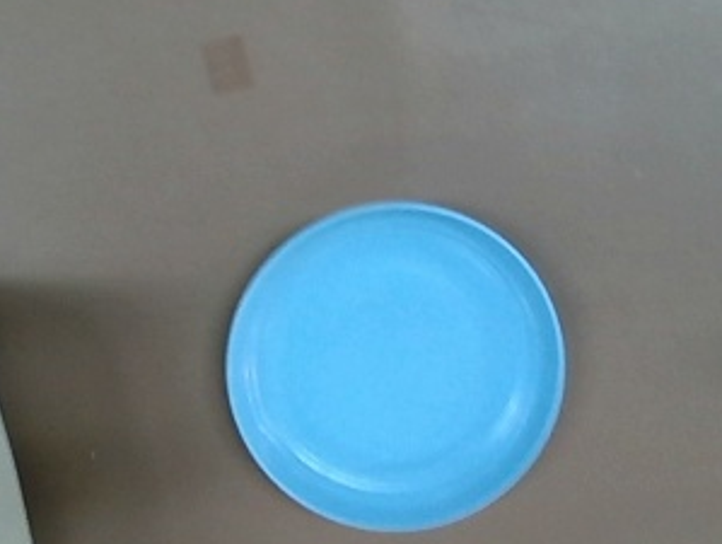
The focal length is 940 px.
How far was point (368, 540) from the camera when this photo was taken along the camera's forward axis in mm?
589

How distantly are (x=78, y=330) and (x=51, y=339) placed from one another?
1.7cm

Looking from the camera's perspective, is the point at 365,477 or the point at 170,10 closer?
the point at 170,10

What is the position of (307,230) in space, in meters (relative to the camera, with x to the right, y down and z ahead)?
(-0.031, -0.023, 0.538)

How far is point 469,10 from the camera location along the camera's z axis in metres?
0.548

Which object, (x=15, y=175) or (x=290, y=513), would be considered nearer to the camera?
(x=15, y=175)

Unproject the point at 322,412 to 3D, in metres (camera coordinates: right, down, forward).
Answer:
(-0.024, 0.085, 0.565)

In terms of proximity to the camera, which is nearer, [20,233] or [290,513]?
[20,233]

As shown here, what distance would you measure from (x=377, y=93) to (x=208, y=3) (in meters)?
0.109

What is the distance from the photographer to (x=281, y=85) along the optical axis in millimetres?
547

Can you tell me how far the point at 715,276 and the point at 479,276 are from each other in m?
0.148

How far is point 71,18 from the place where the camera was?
534 millimetres

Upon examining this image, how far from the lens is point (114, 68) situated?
1.770 ft

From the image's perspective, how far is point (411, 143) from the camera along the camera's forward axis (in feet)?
1.824

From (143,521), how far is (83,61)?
282 millimetres

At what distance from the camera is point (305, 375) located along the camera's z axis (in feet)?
1.840

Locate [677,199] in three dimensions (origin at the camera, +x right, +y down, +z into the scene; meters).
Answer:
(0.188, -0.043, 0.571)

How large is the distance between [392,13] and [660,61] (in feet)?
0.521

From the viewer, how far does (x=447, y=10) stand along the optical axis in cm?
54.7

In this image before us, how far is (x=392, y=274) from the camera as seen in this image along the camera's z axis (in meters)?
0.556

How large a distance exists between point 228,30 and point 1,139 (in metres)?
0.147
